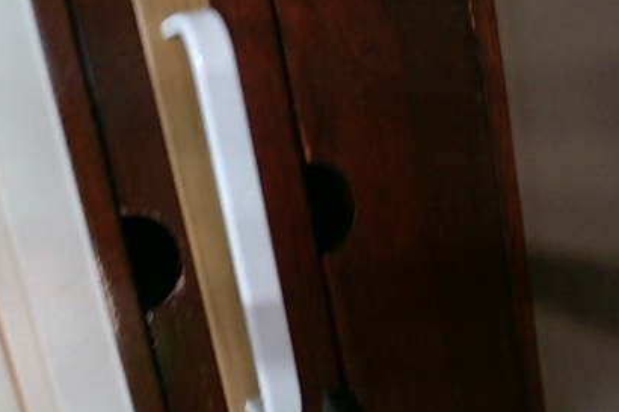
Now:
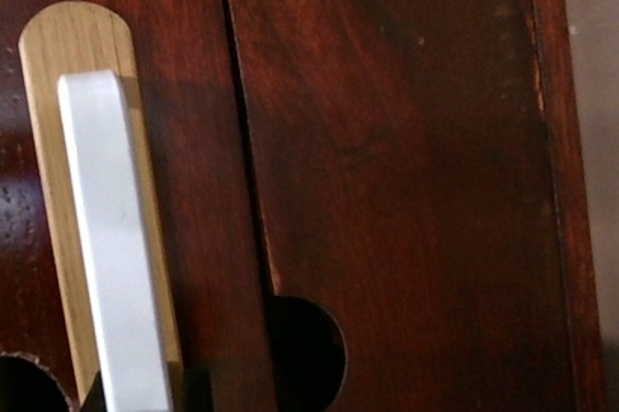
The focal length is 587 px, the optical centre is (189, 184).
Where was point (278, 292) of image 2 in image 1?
[309, 160]
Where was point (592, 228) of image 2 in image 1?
[511, 107]
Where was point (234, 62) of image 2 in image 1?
[274, 2]
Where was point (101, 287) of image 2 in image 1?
[216, 149]
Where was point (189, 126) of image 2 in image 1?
[246, 48]
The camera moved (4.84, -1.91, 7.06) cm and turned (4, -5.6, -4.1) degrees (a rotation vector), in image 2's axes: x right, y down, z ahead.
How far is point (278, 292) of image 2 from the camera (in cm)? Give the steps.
Match in image 1: (309, 160)
Lens distortion: small
Corrected for the turn = (309, 160) rotated by (-4, 5.6, 4.1) degrees = (370, 212)
Parallax in x = 370 - 278 = 92 px
Pixels from centre = 370 - 189 = 181 px
Depth = (focal length * move right - pixels from centre * move ahead) / parallax = (587 * 4.84 - 181 * 7.06) / 92 = (2841.08 - 1277.86) / 92 = 1563.22 / 92 = 17.0 cm
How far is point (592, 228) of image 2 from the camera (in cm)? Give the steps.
Match in image 1: (511, 107)
Lens distortion: small
Corrected for the turn = (511, 107) rotated by (-4, 5.6, 4.1) degrees = (592, 171)
Parallax in y = 171 - 228 = -57 px
Pixels from centre = 171 - 184 = -13 px
Depth = (focal length * move down - pixels from centre * move ahead) / parallax = (587 * (-1.91) - (-13) * 7.06) / (-57) = (-1121.17 - (-91.78)) / (-57) = -1029.39 / (-57) = 18.1 cm
